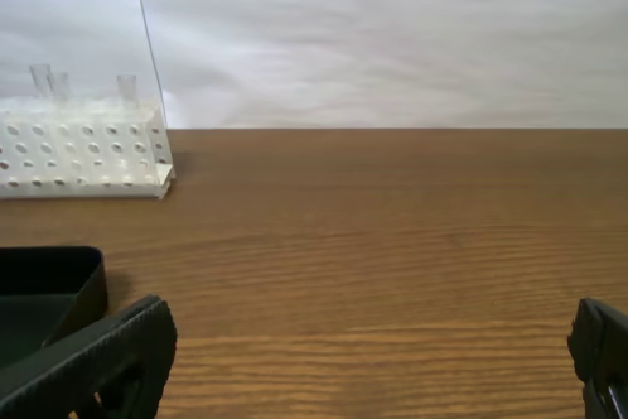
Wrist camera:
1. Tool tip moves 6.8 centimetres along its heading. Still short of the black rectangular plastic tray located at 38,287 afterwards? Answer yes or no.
yes
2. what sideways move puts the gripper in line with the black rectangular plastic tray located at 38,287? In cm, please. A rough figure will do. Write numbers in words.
twenty-six centimetres to the left
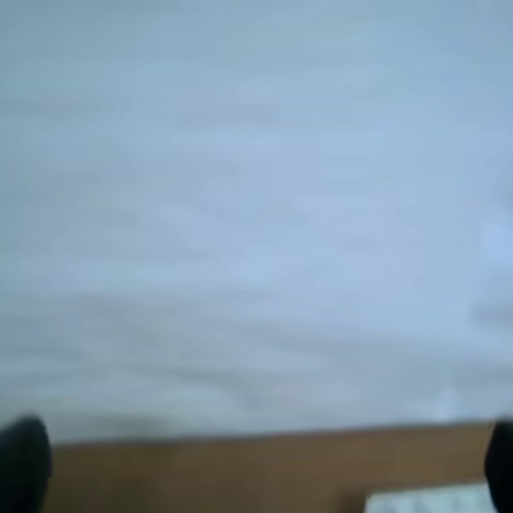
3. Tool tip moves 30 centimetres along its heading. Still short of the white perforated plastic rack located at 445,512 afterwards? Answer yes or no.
no
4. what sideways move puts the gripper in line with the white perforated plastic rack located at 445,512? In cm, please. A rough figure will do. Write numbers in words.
fourteen centimetres to the right
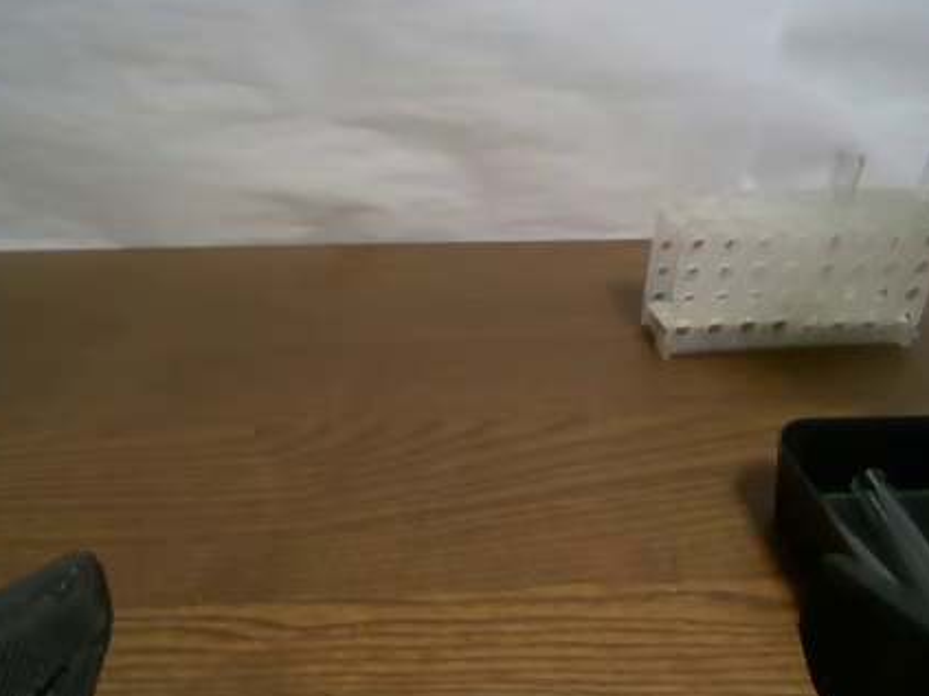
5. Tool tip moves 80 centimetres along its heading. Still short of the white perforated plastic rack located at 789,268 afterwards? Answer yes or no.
no
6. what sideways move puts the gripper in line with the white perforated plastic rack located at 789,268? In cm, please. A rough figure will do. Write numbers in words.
nineteen centimetres to the right
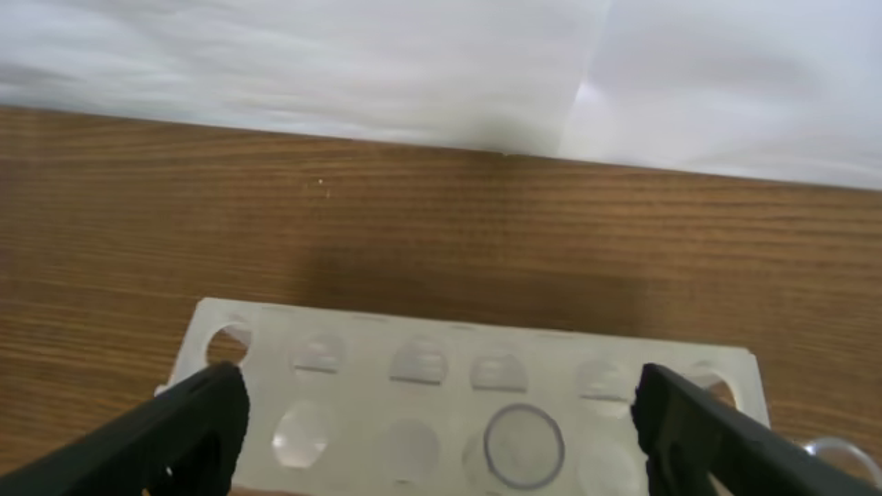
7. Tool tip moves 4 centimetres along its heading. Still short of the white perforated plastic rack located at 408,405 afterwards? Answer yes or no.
no
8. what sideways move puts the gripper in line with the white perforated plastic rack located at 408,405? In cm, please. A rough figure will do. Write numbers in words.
one centimetre to the left
